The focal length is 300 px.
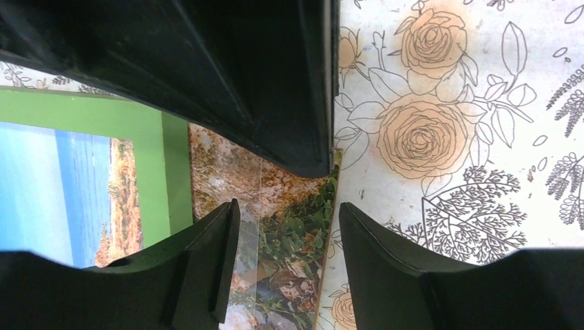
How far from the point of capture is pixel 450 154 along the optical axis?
0.442 feet

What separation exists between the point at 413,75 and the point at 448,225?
73 millimetres

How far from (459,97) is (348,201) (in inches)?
2.78

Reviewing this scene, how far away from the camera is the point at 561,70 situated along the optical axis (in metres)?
0.115

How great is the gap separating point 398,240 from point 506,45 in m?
0.095

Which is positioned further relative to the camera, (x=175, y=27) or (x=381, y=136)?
(x=381, y=136)

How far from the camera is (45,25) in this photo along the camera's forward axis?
0.203 ft

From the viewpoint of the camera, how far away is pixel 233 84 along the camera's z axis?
0.245 ft

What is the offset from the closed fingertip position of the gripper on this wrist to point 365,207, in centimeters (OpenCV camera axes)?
(4.0, 0.2, 0.4)

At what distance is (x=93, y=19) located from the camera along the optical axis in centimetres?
6.7

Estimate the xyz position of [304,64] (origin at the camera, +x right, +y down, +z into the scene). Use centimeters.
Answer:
(0.3, -2.4, 6.9)

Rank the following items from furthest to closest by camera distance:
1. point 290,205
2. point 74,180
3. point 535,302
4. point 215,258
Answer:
point 74,180 > point 290,205 > point 215,258 > point 535,302

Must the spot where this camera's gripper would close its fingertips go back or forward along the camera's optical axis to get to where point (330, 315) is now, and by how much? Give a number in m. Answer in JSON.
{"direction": "forward", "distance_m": 0.027}

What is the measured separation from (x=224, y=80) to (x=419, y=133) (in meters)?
0.099

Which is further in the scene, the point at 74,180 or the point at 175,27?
the point at 74,180

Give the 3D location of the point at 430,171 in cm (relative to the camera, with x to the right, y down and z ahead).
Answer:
(6.5, 0.2, 14.0)

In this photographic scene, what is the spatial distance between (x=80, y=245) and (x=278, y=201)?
177 mm

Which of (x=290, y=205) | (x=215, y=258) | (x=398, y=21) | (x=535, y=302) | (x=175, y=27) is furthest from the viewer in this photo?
(x=290, y=205)

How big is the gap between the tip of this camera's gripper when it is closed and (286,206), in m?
0.013

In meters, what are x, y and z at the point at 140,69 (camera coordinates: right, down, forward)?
(-0.040, -0.026, 0.077)

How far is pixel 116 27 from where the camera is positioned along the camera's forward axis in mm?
68

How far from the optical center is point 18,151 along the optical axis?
225 millimetres

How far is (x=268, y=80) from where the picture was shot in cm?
7.5

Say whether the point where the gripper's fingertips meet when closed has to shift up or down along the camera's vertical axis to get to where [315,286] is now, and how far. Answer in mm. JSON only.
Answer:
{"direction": "down", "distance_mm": 48}

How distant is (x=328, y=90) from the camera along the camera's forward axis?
7.2cm

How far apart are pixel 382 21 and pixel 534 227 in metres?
0.114

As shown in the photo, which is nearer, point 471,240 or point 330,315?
point 471,240
